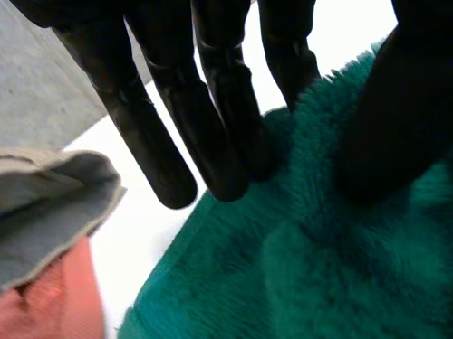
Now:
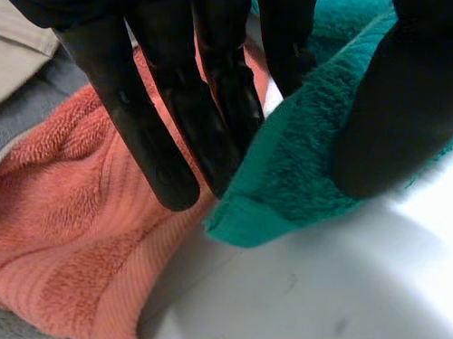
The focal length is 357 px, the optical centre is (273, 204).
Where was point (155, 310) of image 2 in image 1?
out of view
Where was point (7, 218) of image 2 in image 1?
out of view
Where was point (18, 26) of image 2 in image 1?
out of view
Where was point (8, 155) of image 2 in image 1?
out of view
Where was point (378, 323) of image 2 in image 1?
out of view
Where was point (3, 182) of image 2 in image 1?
out of view
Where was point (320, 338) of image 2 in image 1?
out of view
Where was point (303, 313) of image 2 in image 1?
out of view
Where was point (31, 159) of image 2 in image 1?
out of view
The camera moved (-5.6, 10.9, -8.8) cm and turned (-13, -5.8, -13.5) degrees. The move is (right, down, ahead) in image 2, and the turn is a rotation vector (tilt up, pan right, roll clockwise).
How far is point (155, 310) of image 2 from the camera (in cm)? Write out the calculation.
Same point in image 1: out of view, so can't triangulate
Depth by eye: about 16.7 cm
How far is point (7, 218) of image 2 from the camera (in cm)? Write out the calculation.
Same point in image 1: out of view, so can't triangulate
Depth by eye: about 17.4 cm
